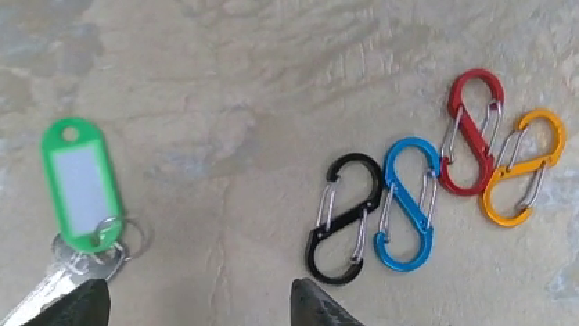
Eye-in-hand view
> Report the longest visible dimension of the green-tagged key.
1.9 in
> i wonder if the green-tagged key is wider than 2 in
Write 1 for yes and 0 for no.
0
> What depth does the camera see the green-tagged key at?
7.5 in
